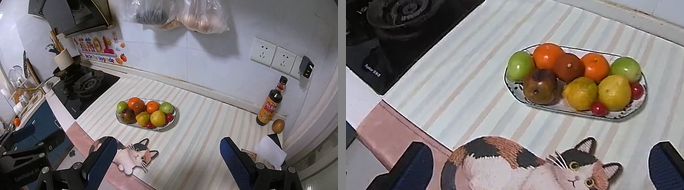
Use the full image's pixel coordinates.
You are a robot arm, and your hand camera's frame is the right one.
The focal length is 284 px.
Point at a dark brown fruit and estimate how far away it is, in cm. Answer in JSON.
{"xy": [540, 87], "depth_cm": 48.1}
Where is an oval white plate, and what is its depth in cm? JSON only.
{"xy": [623, 115], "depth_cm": 48.8}
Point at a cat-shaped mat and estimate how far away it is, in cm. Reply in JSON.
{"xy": [533, 172], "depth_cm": 44.5}
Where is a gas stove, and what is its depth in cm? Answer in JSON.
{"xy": [399, 22], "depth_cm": 68.5}
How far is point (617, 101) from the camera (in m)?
0.478
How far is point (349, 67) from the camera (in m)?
0.612
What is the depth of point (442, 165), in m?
0.453
